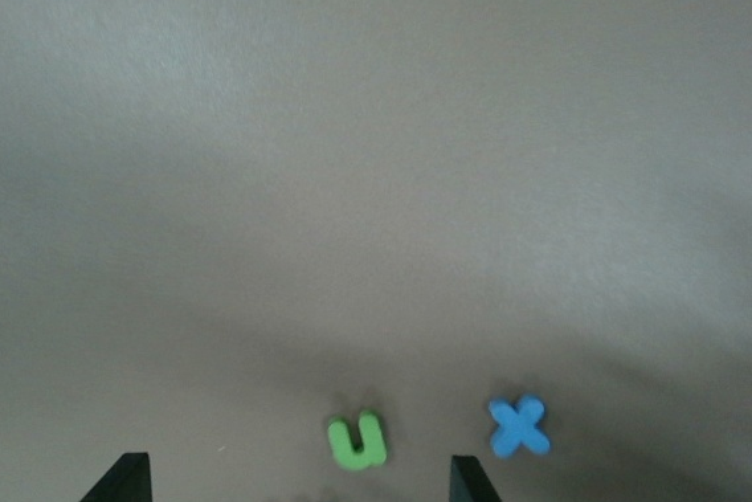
After rotating the image 180 degrees, is the small green foam letter at pixel (x=350, y=457) on the left or right of the small blue X-shaped letter at pixel (x=518, y=429)?
=> right
After a top-bottom mirror of this image, would the small blue X-shaped letter at pixel (x=518, y=429) sit in the left or right half?
=> right
